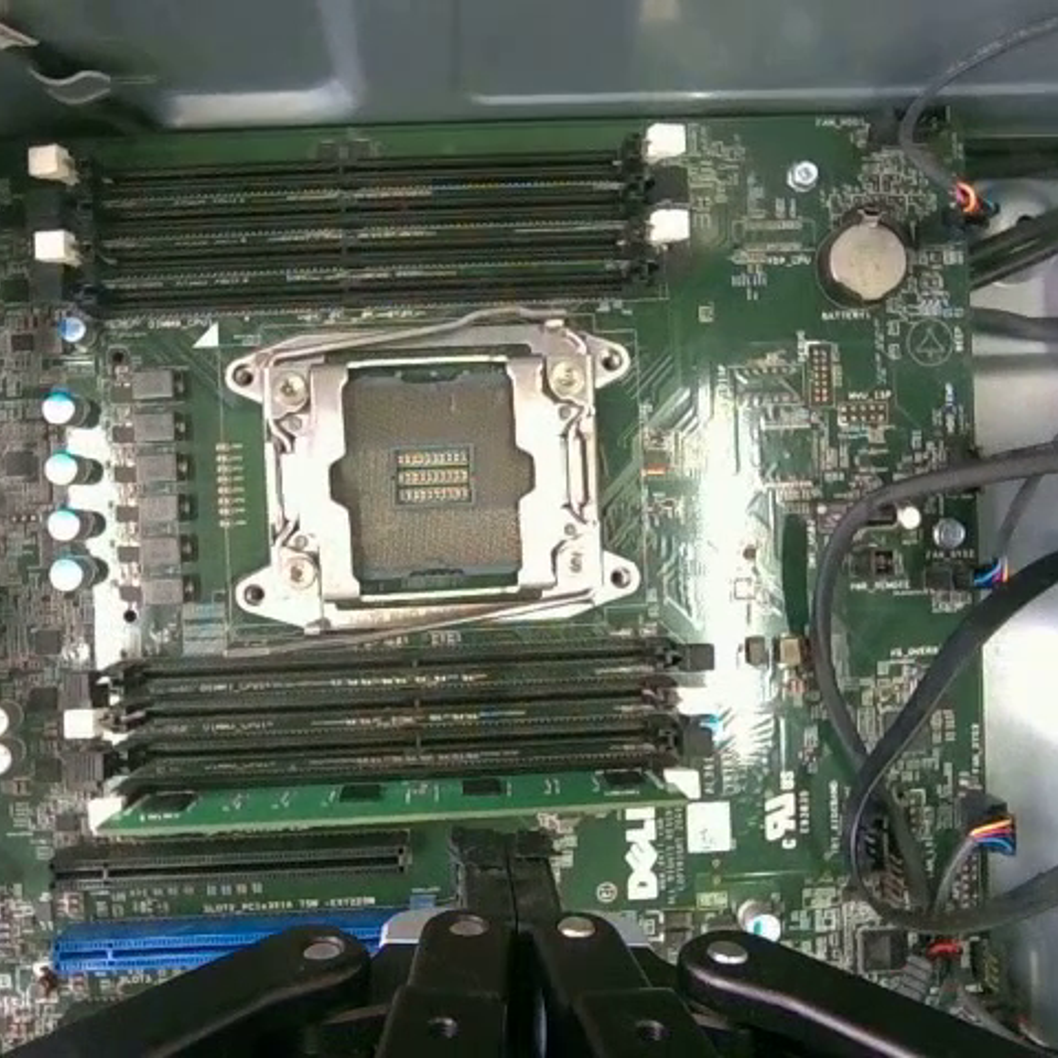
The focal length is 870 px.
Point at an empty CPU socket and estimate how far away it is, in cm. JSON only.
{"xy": [430, 474], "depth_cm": 22.1}
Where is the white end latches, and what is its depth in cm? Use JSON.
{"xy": [80, 724], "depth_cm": 20.4}
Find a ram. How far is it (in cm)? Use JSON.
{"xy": [400, 796], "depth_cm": 20.8}
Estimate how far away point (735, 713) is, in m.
0.226
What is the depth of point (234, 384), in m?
0.222
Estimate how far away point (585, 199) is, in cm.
21.9
